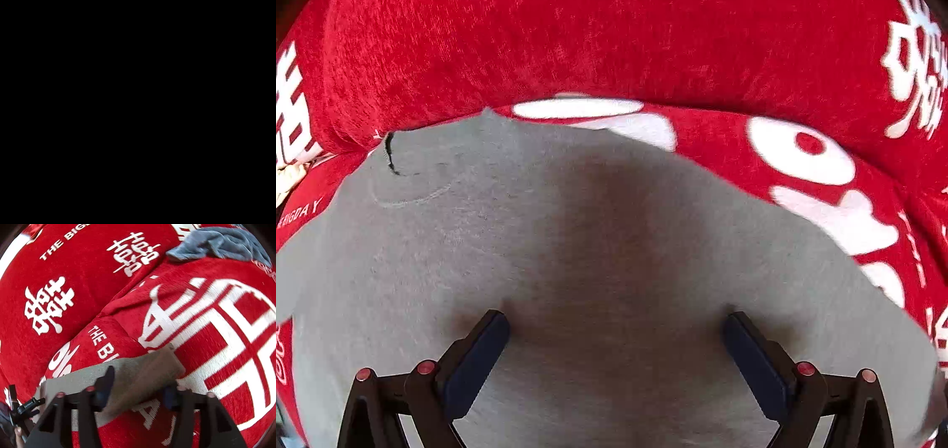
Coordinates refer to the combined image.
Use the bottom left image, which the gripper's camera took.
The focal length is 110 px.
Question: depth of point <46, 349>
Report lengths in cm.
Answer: ~27.3 centimeters

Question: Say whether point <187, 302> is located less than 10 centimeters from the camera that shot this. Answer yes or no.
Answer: no

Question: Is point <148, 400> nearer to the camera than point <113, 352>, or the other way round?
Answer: point <148, 400>

